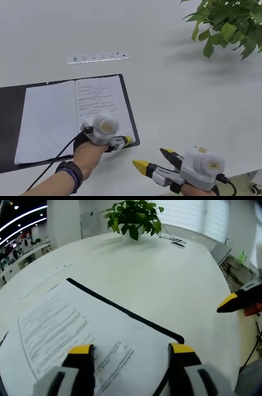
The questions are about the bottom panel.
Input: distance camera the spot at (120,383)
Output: 8.4 cm.
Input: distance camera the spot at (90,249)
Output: 47.4 cm.
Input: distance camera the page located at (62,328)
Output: 13.3 cm.
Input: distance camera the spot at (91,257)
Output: 38.5 cm.
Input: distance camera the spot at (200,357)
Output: 10.9 cm.
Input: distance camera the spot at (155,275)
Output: 27.2 cm.
